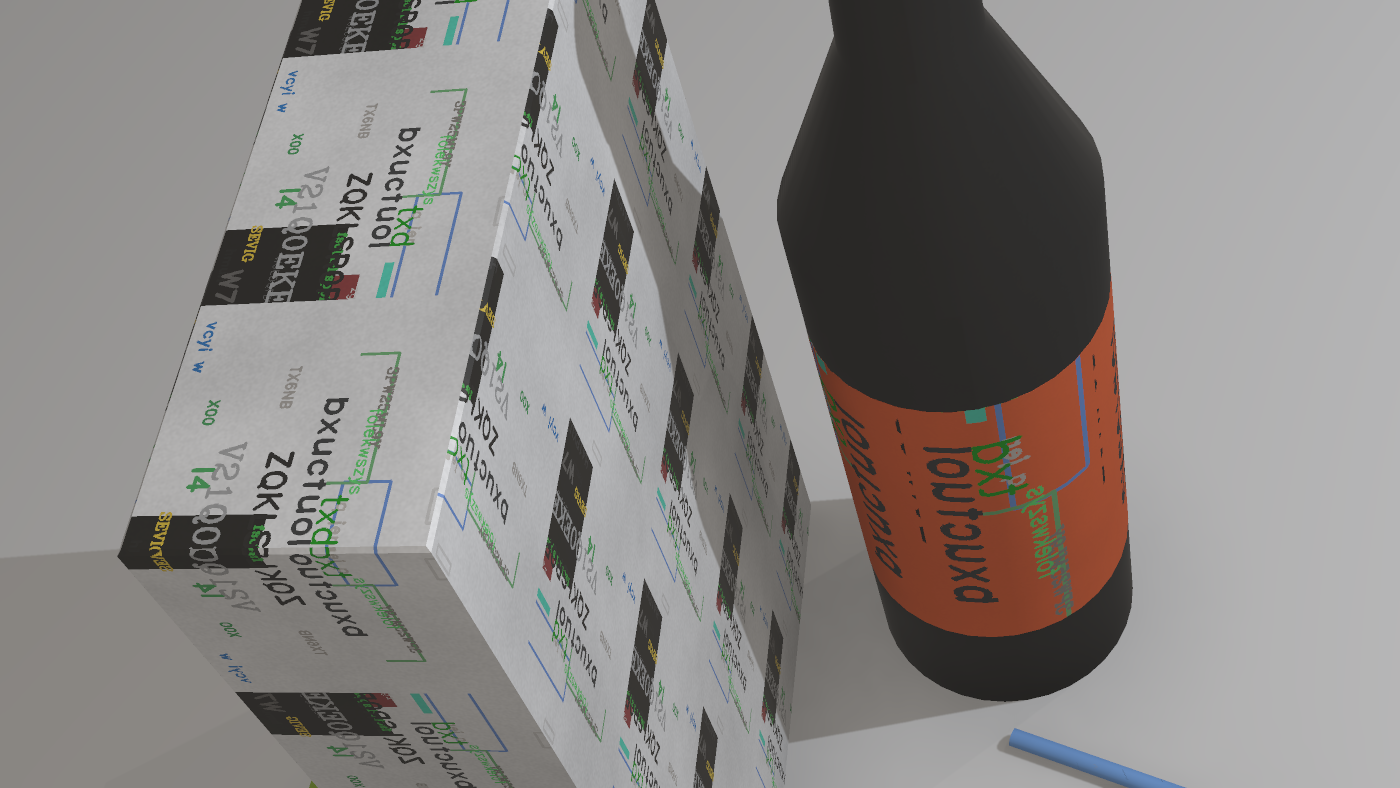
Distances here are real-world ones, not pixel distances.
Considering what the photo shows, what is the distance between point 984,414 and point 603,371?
0.337 feet

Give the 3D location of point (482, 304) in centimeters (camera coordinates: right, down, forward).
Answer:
(-3.8, -1.6, 33.7)

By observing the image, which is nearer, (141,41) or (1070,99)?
(1070,99)

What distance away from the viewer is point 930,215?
1.368 feet

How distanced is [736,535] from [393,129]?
191 millimetres

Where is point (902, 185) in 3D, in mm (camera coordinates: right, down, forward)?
(43, -45, 414)

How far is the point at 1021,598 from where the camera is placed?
528mm

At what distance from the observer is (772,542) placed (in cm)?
56.9

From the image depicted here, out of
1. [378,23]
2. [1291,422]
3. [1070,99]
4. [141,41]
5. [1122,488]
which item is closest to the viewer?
[378,23]

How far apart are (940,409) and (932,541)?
6.3cm

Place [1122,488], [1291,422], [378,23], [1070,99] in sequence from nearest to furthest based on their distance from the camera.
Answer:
[378,23]
[1122,488]
[1291,422]
[1070,99]

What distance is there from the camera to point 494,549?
0.338 meters

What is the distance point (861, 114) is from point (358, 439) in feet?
0.465

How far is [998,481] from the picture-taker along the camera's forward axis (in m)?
0.482

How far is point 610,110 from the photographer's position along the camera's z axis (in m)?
0.417

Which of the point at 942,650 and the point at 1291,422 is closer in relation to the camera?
the point at 942,650

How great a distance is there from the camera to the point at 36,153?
0.817m

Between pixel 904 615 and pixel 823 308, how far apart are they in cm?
14.4

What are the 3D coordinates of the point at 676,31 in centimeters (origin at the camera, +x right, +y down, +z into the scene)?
(-0.9, -14.5, 77.7)

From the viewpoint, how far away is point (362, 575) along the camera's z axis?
0.318m

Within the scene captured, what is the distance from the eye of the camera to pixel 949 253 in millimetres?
421

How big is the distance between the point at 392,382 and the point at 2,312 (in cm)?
48.9
